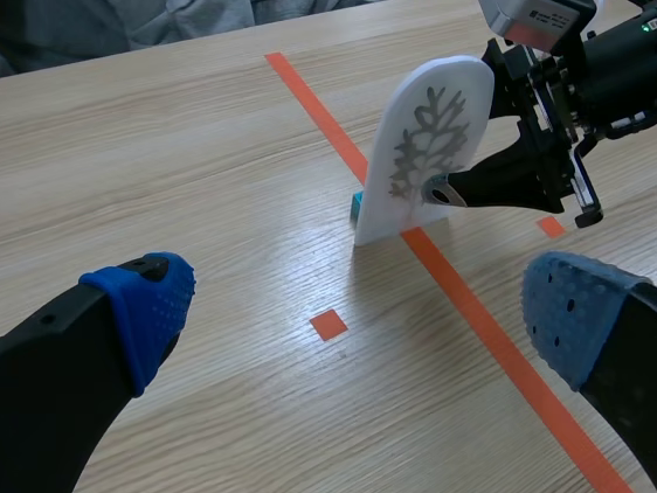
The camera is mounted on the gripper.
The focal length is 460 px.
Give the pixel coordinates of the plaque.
<417, 140>
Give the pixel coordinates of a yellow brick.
Not in this picture
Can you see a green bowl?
No
